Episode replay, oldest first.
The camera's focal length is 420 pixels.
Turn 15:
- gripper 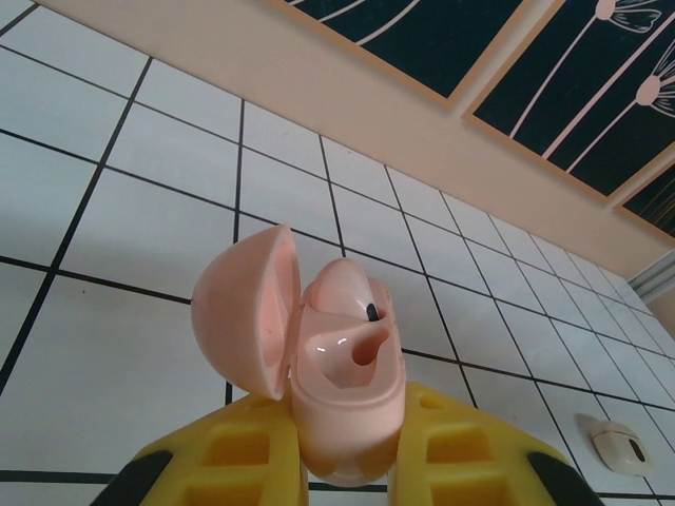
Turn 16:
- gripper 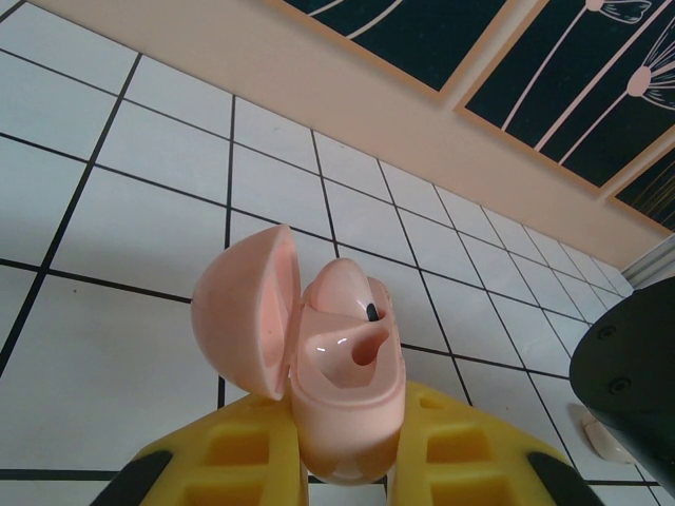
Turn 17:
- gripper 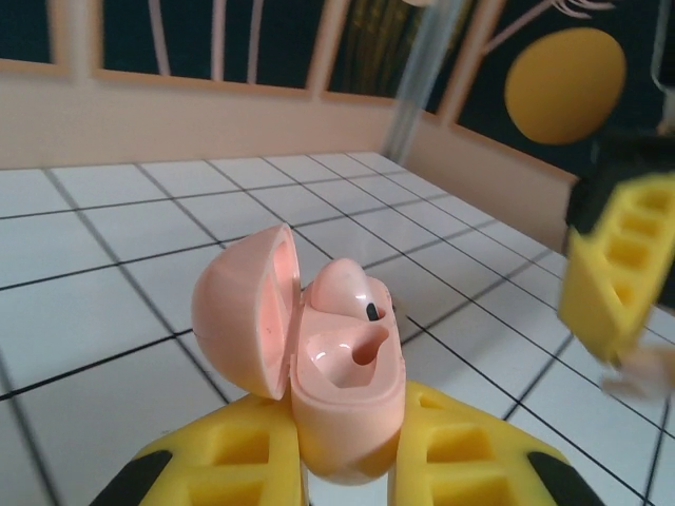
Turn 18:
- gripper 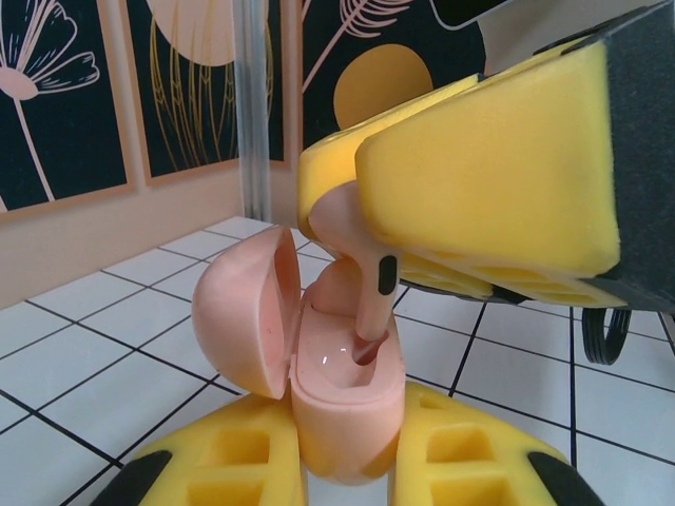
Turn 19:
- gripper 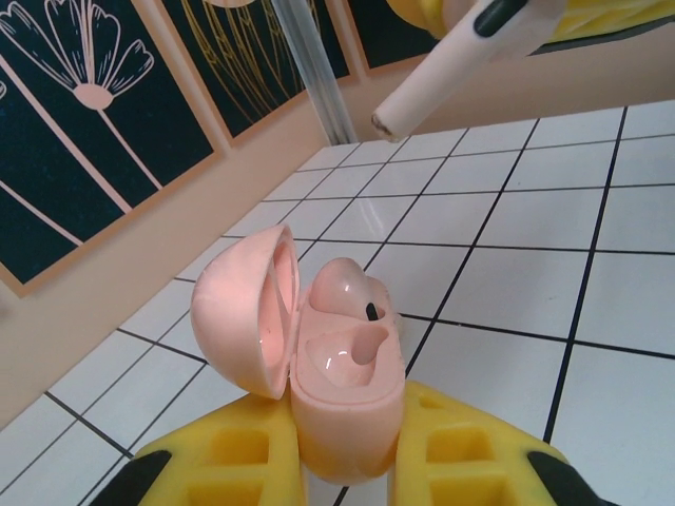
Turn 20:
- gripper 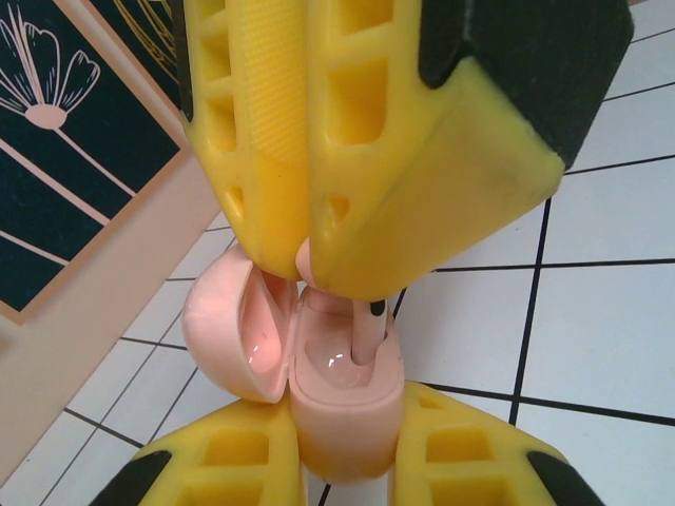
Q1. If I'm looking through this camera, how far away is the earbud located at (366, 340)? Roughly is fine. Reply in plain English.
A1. Estimated at 7 cm.

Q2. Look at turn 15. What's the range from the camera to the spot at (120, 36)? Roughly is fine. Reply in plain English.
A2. Somewhere near 41 cm.

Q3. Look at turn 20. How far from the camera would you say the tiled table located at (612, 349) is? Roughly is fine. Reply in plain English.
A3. It's about 23 cm away.

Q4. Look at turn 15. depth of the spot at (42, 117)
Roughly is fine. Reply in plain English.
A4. Its depth is about 29 cm.

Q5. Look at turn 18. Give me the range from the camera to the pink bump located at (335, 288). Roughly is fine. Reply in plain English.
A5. The pink bump located at (335, 288) sits about 9 cm away.

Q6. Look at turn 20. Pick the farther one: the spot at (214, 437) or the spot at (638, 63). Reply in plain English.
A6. I'd go with the spot at (638, 63).

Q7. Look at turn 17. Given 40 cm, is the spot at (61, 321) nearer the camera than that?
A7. yes

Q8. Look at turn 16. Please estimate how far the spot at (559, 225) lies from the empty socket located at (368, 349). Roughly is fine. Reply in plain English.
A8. It's about 74 cm.

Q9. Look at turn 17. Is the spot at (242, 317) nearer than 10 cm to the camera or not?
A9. yes

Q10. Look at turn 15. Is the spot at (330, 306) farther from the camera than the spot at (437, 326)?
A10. no

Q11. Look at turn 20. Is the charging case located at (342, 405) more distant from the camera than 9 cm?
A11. no

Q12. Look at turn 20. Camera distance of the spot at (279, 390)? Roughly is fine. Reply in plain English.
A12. Maybe 7 cm.

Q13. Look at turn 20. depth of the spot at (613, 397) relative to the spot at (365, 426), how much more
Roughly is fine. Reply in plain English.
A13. Around 14 cm deeper.

